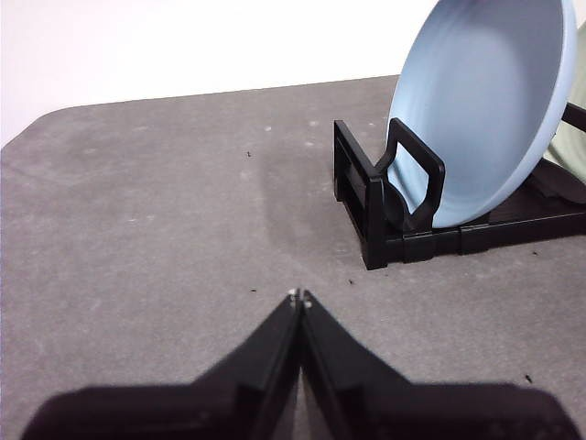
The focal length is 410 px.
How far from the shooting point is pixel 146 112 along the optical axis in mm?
659

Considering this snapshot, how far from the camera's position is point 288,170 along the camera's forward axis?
1.519ft

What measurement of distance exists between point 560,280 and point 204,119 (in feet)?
1.625

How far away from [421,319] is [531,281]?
8.9 cm

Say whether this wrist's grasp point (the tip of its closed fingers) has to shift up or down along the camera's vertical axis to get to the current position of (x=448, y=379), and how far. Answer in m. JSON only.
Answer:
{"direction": "down", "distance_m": 0.062}

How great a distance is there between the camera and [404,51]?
2.432 ft

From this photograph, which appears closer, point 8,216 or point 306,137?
point 8,216

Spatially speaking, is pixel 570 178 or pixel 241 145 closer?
pixel 570 178

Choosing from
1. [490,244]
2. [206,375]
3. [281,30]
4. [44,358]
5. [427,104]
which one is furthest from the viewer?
[281,30]

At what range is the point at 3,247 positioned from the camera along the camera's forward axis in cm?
36.7

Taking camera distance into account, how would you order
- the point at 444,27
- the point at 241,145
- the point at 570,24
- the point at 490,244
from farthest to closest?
1. the point at 241,145
2. the point at 444,27
3. the point at 490,244
4. the point at 570,24

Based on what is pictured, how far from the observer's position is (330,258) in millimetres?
331

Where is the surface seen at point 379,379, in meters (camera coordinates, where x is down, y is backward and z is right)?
(0.030, -0.079, 0.015)

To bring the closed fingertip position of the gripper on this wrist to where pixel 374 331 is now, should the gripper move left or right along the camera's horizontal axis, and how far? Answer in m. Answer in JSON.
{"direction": "right", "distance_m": 0.047}

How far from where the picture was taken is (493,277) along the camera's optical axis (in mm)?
302

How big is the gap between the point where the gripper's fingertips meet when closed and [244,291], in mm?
178

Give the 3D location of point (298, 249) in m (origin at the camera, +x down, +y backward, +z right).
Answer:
(0.024, -0.342, -0.001)

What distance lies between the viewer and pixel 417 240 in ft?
1.023

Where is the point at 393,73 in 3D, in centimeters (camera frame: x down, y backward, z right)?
(-26.8, -76.0, 17.0)

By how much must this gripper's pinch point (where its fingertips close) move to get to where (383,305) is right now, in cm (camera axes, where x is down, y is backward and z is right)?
(3.1, -15.2, 5.7)

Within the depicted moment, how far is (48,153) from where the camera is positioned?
1.770 feet

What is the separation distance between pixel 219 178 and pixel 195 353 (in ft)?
0.776

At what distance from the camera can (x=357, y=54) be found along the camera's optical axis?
733 mm

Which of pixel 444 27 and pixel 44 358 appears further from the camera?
pixel 444 27

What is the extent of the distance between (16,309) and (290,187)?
0.255 m

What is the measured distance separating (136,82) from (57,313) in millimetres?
520
